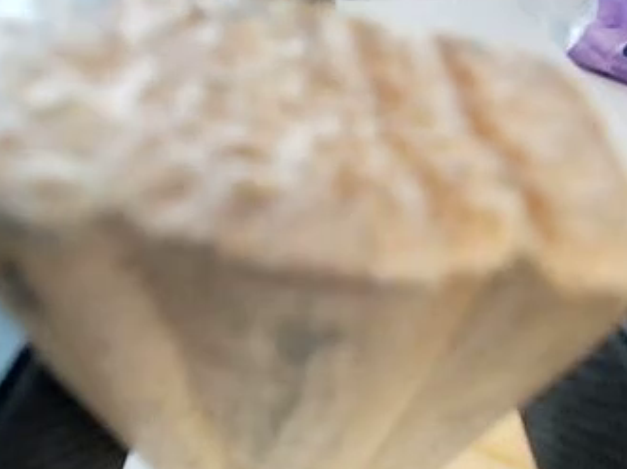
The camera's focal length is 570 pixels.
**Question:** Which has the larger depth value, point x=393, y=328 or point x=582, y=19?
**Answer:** Farther: point x=582, y=19

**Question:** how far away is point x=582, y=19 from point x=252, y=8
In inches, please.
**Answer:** It comes to 25 inches.

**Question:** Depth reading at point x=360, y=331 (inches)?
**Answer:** I'd estimate 2 inches.

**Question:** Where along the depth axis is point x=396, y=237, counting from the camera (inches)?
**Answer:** 2 inches.

